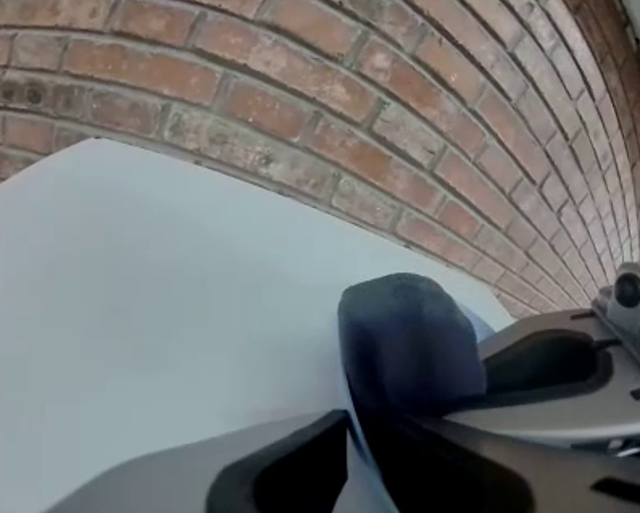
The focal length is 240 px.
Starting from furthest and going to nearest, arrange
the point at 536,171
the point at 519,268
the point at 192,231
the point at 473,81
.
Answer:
the point at 519,268, the point at 536,171, the point at 473,81, the point at 192,231

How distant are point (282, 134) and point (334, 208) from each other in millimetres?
131

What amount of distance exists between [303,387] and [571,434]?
15.2cm

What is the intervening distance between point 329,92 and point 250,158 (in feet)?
0.43

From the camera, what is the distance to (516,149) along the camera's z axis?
13.28 inches

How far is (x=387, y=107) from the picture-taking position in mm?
304

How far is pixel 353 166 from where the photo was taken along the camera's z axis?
349 millimetres

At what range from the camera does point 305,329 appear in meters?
0.19

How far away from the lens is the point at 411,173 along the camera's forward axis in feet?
1.18

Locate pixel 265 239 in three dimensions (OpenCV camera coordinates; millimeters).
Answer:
(-58, -18, 260)

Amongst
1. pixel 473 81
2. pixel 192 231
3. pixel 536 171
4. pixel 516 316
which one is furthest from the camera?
pixel 516 316

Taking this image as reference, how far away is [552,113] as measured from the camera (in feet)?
0.97

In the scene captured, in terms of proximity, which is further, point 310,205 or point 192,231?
point 310,205

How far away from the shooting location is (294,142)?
1.059ft

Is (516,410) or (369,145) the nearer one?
(516,410)

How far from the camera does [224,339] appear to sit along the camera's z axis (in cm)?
15.3

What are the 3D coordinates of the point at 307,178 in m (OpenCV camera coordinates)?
(-0.020, -0.112, 0.352)

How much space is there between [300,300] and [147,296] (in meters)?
0.12

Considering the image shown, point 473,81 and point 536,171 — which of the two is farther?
point 536,171

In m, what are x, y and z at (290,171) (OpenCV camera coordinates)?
(-0.042, -0.119, 0.344)

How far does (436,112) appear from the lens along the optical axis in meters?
0.31

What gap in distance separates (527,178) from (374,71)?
353 millimetres

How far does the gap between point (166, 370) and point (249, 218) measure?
7.41 inches
